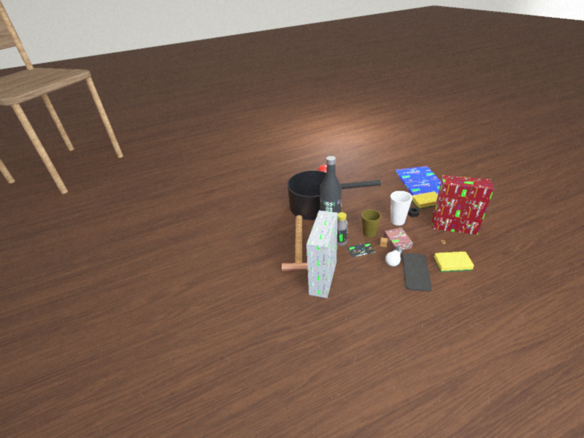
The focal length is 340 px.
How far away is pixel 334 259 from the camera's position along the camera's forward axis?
1.097 m

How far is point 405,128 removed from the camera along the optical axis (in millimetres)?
1981

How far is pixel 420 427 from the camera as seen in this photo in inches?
29.26

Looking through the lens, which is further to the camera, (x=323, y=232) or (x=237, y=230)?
(x=237, y=230)

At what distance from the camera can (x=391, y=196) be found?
124.5 centimetres

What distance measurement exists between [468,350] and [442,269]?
0.903ft

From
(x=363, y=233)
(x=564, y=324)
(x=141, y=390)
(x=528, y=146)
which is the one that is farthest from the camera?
(x=528, y=146)

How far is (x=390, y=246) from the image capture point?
119.5 cm

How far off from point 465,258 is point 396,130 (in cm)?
107.8

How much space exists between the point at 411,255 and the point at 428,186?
1.490ft

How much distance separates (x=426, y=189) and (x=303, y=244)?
61.5 cm

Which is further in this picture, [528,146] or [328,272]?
[528,146]

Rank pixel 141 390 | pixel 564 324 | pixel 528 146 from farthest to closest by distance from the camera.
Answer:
pixel 528 146 > pixel 564 324 > pixel 141 390

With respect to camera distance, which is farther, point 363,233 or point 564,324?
point 363,233

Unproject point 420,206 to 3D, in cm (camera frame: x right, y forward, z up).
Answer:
(51.5, 135.2, 4.8)

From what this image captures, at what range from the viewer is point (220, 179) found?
165.0 cm

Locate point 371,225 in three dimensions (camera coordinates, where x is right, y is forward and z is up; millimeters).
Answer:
(282, 1203, -25)

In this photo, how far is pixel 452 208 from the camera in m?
1.185

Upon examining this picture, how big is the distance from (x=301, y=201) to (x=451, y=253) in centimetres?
55.5

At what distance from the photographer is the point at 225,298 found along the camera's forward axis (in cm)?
106.1

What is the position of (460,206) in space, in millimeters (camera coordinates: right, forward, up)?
(584, 1173, 42)

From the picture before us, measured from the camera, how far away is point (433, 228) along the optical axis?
125.5 cm

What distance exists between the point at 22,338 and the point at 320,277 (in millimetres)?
894
